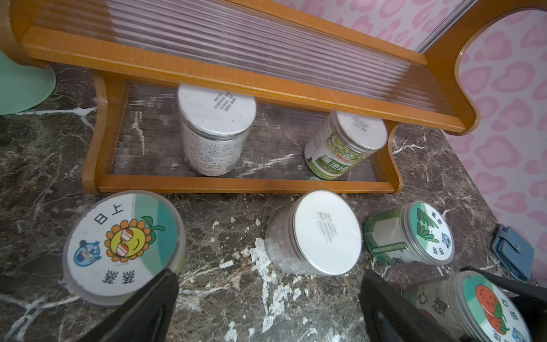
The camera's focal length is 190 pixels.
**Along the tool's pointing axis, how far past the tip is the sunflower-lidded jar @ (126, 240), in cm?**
Roughly 5.3 centimetres.

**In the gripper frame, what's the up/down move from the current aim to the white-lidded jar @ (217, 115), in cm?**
Up 4.6 centimetres.

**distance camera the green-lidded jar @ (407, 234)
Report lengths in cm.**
Roughly 26.6 centimetres.

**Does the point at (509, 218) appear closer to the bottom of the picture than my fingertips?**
No.

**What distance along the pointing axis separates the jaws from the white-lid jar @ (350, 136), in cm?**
Roughly 18.0 centimetres.

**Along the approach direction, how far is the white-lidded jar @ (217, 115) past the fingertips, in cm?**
Roughly 13.6 centimetres.

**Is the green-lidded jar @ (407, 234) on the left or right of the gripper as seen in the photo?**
Right.

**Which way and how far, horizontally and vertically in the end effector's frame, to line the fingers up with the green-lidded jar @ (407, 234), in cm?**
Right 19.5 centimetres / down 10.6 centimetres.

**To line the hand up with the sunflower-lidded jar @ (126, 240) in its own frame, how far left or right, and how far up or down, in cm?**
Left 11.6 centimetres / down 3.1 centimetres.

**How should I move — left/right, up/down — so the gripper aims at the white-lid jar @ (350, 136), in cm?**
Right 10.9 centimetres / up 1.3 centimetres.

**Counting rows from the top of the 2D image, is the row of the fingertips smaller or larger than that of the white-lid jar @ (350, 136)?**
Larger.

